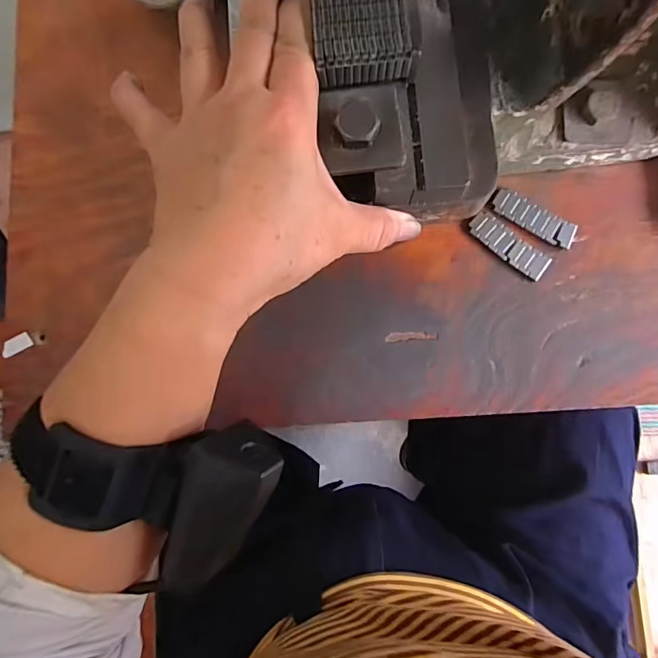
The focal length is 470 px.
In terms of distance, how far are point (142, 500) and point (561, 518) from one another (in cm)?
37.2

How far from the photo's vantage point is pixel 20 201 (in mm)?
303

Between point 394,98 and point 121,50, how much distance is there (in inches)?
9.12

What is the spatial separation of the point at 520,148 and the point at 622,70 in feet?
0.273

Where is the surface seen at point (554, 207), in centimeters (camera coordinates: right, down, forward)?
(14.4, -7.7, 29.8)

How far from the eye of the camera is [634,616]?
719mm

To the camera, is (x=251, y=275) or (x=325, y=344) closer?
(x=251, y=275)

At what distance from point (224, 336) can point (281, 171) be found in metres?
0.067

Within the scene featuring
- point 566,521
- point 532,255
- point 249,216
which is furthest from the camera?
point 566,521

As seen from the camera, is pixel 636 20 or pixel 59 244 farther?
pixel 59 244

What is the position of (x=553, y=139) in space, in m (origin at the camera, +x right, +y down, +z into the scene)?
(0.134, -0.114, 0.280)

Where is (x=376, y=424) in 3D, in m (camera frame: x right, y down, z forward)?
(0.101, 0.205, 1.000)

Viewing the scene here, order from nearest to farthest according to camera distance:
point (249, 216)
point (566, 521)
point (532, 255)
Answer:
1. point (249, 216)
2. point (532, 255)
3. point (566, 521)

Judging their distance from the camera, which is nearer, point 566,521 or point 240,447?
point 240,447

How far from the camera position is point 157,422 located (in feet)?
0.583

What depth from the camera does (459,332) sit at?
291 millimetres

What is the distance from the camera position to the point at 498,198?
300mm

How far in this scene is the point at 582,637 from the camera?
381mm

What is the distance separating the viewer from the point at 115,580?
7.75 inches

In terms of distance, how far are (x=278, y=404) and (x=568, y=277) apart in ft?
0.649

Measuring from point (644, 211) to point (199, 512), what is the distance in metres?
0.315

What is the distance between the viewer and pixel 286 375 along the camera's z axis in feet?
0.948

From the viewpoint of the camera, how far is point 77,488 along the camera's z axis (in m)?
0.173
